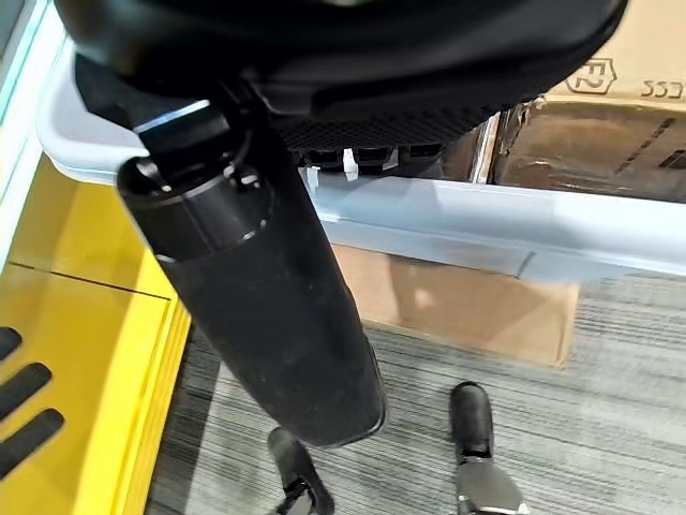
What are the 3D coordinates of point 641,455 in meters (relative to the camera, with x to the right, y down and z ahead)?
(0.476, 0.304, 0.507)

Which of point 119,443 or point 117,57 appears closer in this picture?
point 117,57

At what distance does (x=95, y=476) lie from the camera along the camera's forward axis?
55.7 cm

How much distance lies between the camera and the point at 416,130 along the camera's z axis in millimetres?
64

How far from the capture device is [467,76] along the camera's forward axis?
0.046 meters

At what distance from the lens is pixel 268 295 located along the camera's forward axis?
61 mm

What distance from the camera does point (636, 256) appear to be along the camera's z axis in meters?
0.120

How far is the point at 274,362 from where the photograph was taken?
71 mm

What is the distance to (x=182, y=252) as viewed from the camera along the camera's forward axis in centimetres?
5.4

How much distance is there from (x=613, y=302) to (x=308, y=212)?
2.223 feet

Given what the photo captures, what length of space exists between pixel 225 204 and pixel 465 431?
626 mm

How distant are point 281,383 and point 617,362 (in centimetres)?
67.0

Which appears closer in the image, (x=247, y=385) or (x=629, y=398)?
(x=247, y=385)

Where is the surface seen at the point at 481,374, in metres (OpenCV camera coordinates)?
(0.252, 0.199, 0.587)

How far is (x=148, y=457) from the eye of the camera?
1.807 ft

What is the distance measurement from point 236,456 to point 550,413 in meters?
0.624

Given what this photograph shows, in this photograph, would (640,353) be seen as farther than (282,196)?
Yes
